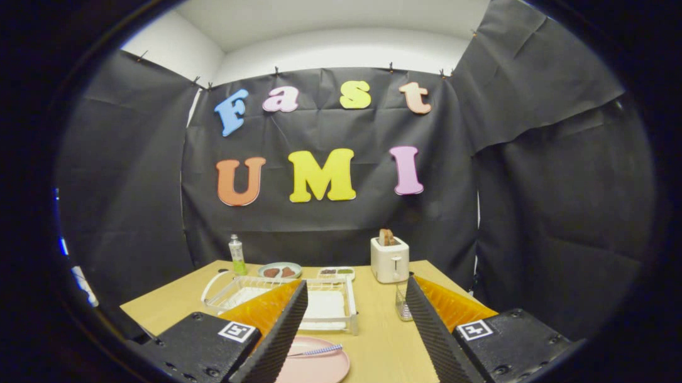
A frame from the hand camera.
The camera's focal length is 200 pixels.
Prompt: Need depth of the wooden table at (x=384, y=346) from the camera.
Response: 30.5 cm, roughly.

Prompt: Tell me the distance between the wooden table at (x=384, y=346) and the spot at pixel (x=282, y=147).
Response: My estimate is 110.1 cm.

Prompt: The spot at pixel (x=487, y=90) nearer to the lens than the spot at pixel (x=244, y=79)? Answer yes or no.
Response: yes

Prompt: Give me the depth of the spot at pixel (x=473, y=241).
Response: Close to 97.8 cm.

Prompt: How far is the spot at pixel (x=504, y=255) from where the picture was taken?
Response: Roughly 70.6 cm.

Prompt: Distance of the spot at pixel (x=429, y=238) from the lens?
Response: Close to 102.9 cm.

